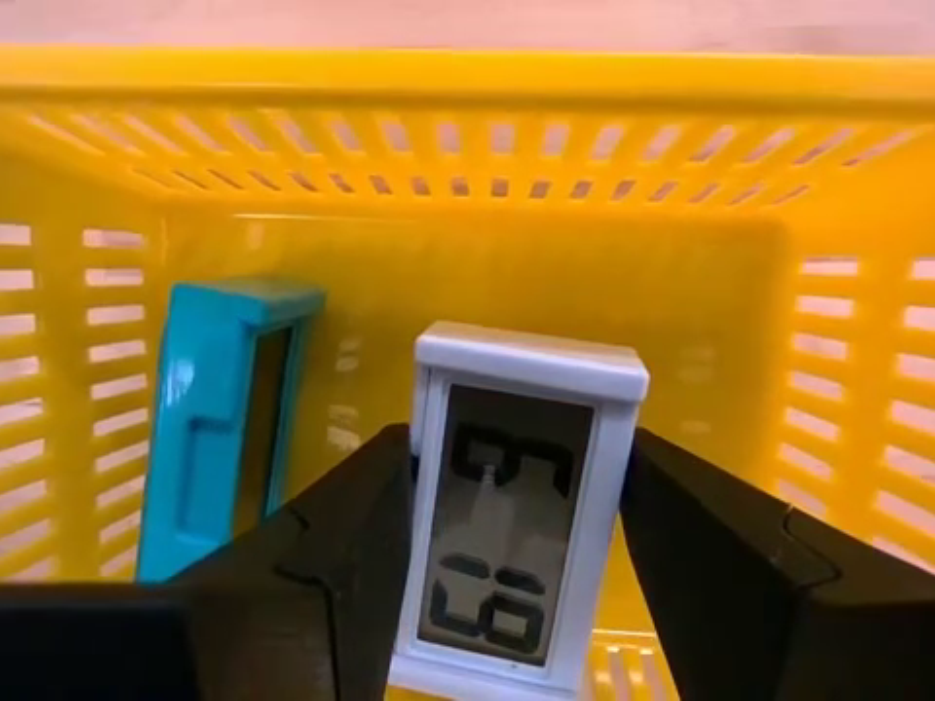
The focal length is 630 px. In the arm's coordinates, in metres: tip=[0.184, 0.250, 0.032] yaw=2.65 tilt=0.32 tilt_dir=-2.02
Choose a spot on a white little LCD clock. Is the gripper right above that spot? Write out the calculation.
White little LCD clock: pixel (521, 513)
Where the gripper would land: (515, 466)
Error right in the picture ≈ 0.001 m
Error up in the picture ≈ -0.005 m
Picture right, in the arm's axes = (cos(yaw), sin(yaw)) = (cos(2.65), sin(2.65)) = (-0.882, 0.472)
Picture up, in the arm's axes = (-sin(yaw), cos(yaw)) = (-0.472, -0.882)
Move = error right · picture right + error up · picture up = 0.001 · (-0.882, 0.472) + (-0.005) · (-0.472, -0.882) = (0.001, 0.005) m
New position = tip + move = (0.184, 0.250) + (0.001, 0.005) = (0.185, 0.255) m
Distance to move = √(0.001² + 0.005²) = 0.005 m
Lined up (within 0.02 m)? 0.005 < 0.02, so yes
